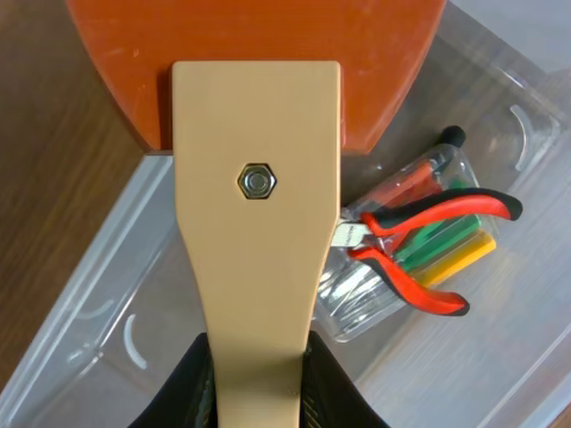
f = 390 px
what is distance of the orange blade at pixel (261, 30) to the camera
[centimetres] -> I'd estimate 7.3 centimetres.
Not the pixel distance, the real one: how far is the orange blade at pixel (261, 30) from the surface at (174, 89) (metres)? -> That's roughly 0.020 metres.
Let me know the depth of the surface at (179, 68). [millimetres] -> It's 72 millimetres away.
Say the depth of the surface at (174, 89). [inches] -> Roughly 2.9 inches from the viewpoint.
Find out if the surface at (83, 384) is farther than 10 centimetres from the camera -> yes
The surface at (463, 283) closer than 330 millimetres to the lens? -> yes
